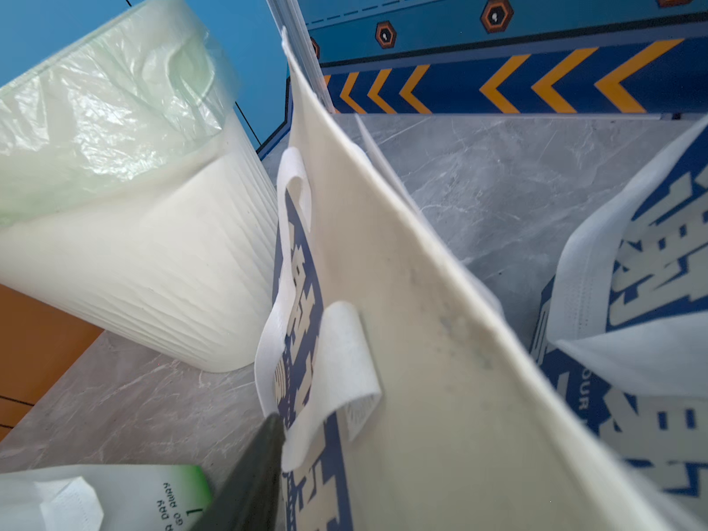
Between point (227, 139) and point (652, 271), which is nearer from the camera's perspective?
point (652, 271)

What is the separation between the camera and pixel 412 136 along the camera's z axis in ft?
1.738

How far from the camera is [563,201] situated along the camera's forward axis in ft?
1.171

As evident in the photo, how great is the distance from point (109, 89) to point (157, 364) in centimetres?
37.4

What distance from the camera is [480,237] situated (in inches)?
14.40

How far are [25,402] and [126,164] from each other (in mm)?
542

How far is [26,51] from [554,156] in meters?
0.706

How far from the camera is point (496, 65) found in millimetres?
502

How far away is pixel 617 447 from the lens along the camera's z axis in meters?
0.126

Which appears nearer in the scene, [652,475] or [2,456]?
[652,475]

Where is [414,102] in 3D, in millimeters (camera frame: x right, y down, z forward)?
(127, -324, 629)

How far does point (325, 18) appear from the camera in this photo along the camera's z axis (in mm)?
597

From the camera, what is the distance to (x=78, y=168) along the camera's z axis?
0.155m

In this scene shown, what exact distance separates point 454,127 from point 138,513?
583mm

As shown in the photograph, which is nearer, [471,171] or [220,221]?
[220,221]

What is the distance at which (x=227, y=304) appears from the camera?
28.2cm

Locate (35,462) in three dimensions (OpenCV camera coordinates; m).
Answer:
(-0.433, 0.250, 0.389)

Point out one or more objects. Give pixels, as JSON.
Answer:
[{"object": "broad cream sheet", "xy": [432, 367]}, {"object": "white looped handle", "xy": [331, 367]}]
